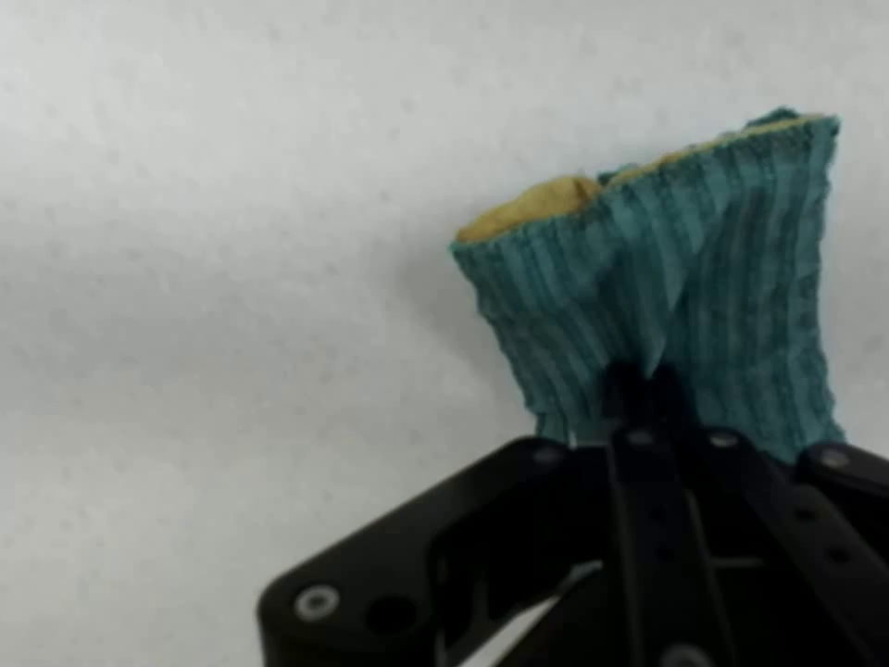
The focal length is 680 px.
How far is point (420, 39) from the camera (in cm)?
16.1
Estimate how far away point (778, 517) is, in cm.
9.7
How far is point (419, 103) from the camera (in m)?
0.17
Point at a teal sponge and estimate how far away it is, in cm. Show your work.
Location: (745, 287)
Opposite edges: (473, 289), (818, 284)
Size in the image = √((818 − 473)² + (289 − 284)²) = 345 px
Real size ≈ 7.7 cm
Depth = focal length × real size / size in the image = 680 × 7.7 / 345 = 15.2 cm
